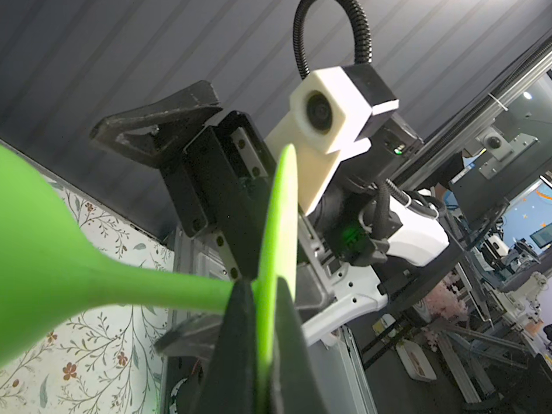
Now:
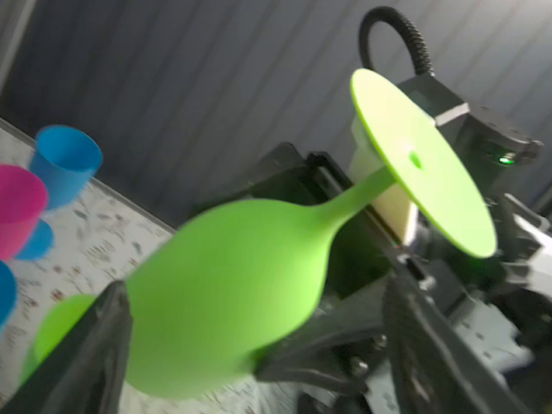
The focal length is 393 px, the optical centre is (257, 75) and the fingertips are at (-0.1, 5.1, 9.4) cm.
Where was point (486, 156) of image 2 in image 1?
[383, 145]
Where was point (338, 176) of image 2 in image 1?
[256, 140]
